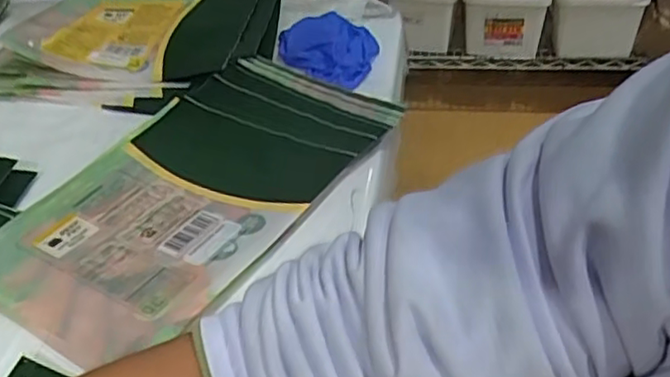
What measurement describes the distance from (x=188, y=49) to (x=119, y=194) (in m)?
0.242

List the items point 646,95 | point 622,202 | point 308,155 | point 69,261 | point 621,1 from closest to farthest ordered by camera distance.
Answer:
point 622,202
point 646,95
point 69,261
point 308,155
point 621,1

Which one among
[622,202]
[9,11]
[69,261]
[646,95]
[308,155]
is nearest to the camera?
[622,202]

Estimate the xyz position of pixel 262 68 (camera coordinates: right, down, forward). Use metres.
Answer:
(-0.065, -0.108, 0.586)

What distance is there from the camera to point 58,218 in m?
0.454

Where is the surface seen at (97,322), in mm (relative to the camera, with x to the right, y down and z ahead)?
(-140, 79, 379)

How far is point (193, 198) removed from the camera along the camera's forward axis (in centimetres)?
46.8

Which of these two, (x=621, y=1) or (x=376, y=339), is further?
(x=621, y=1)

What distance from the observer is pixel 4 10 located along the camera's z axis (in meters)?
0.757

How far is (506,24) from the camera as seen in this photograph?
1528 millimetres

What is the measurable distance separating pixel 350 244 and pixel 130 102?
1.271ft

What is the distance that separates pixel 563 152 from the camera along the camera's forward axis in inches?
8.92

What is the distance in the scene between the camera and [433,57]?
156.4cm

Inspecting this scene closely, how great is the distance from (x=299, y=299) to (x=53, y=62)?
475 millimetres

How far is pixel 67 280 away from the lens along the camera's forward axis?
40.7 centimetres

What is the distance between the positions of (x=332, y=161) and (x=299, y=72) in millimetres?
128

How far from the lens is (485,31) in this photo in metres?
1.545

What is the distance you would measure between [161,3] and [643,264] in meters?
0.643

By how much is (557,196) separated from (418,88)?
1577 millimetres

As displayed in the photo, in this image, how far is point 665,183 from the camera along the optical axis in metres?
0.197

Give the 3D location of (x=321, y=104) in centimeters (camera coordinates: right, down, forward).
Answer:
(-1.1, -7.0, 54.4)

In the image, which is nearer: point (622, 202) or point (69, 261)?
point (622, 202)

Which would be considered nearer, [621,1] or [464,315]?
[464,315]
